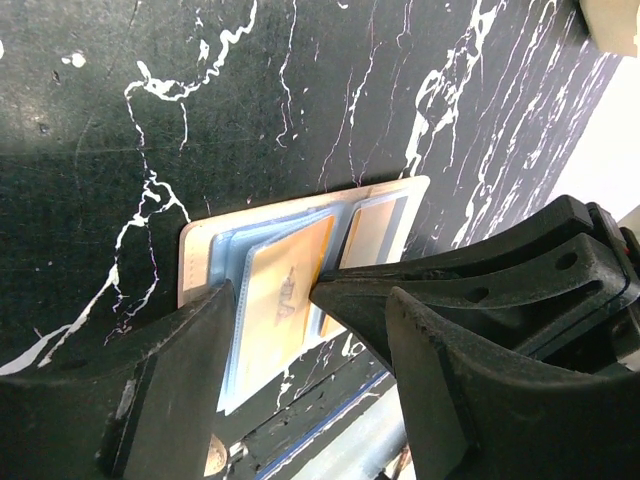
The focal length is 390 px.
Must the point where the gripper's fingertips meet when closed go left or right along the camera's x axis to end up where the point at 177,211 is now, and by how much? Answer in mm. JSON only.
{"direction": "left", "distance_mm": 41}

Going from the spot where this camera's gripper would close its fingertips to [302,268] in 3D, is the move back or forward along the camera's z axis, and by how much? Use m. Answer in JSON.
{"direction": "forward", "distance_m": 0.031}

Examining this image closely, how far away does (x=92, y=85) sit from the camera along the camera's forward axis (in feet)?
0.293

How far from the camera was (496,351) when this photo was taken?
8.5cm

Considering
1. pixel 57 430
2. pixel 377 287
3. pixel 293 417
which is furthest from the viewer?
pixel 293 417

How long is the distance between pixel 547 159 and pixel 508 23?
32.4cm

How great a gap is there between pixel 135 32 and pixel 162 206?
0.047 metres

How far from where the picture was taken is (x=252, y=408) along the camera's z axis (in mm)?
228

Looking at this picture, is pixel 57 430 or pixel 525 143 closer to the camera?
pixel 57 430

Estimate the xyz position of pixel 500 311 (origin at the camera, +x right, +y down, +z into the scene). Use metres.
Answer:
(0.070, 0.026, 0.145)

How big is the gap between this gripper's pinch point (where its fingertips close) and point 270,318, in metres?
0.037

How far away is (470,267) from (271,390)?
0.449 ft

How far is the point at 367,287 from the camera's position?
0.180 meters

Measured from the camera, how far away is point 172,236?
0.127m

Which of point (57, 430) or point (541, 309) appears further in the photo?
point (541, 309)

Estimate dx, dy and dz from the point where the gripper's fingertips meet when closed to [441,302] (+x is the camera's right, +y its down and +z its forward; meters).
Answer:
(0.053, 0.005, 0.007)

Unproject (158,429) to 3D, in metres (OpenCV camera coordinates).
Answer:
(-0.031, 0.038, 0.079)

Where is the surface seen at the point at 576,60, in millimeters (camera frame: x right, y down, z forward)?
(253, -175, 372)

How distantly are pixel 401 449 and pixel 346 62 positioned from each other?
866mm

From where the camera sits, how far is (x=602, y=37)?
33.5 cm

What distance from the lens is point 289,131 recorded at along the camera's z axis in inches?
5.59

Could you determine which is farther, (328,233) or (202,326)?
(328,233)

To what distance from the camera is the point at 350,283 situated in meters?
0.187

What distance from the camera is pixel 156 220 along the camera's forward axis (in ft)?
0.392

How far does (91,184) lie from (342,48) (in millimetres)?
97

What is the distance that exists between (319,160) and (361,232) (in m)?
0.061

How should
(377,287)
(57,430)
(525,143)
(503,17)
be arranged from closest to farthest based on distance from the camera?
1. (57,430)
2. (377,287)
3. (503,17)
4. (525,143)
